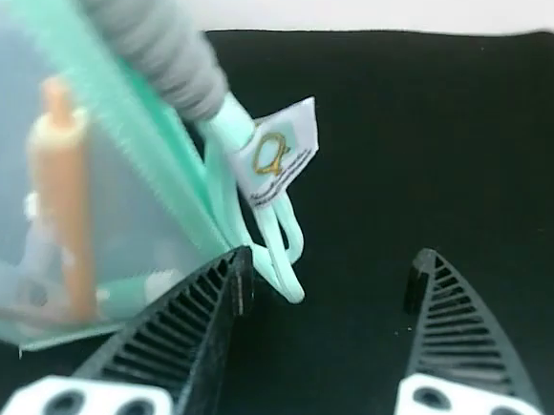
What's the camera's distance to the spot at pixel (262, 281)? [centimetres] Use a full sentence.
Measured from the camera, the spot at pixel (262, 281) is 24.3 cm away.

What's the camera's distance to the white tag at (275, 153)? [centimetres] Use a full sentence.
Measured from the camera, the white tag at (275, 153) is 13.8 cm away.

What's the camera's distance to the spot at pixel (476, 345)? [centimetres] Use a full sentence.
Measured from the camera, the spot at pixel (476, 345) is 8.9 cm away.

